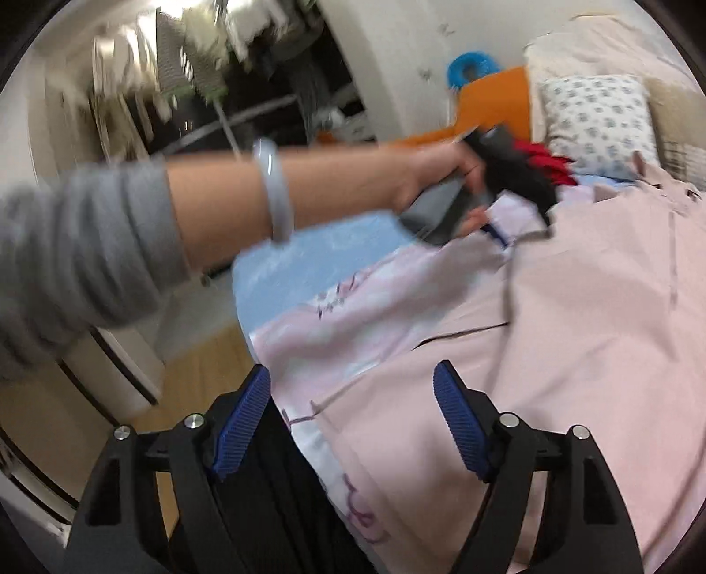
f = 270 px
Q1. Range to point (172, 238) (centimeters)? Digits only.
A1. 15.1

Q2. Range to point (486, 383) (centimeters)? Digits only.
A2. 18.6

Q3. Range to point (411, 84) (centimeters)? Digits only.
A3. 117.8

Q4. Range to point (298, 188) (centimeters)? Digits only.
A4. 18.2

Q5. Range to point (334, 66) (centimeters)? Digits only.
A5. 202.9

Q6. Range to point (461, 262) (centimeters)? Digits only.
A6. 37.8

